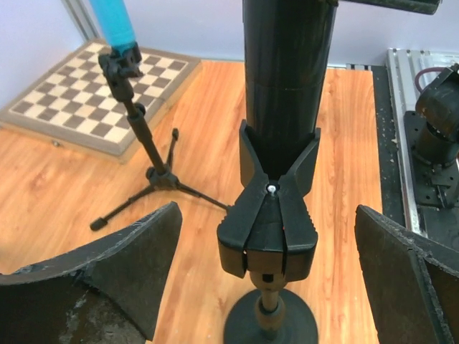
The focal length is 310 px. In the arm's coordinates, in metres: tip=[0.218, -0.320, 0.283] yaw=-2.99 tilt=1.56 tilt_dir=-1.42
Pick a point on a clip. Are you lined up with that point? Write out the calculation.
Clip: at (268, 229)
Spot straight below the gripper: (266, 211)
Offset right in the picture ≈ 0.003 m
Offset up in the picture ≈ -0.022 m
Picture right, in the arm's axes = (cos(yaw), sin(yaw)) = (cos(-2.99), sin(-2.99)) = (-0.989, -0.151)
Picture up, in the arm's axes = (-sin(yaw), cos(yaw)) = (0.151, -0.989)
Move = offset right · picture right + offset up · picture up = 0.003 · (-0.989, -0.151) + (-0.022) · (0.151, -0.989) = (-0.006, 0.021) m
Goal = tip + move = (0.218, -0.320) + (-0.006, 0.021) = (0.212, -0.299) m
Distance to move = √((-0.006)² + 0.021²) = 0.022 m
Lined up (within 0.02 m)? 0.022 ≥ 0.02, so no
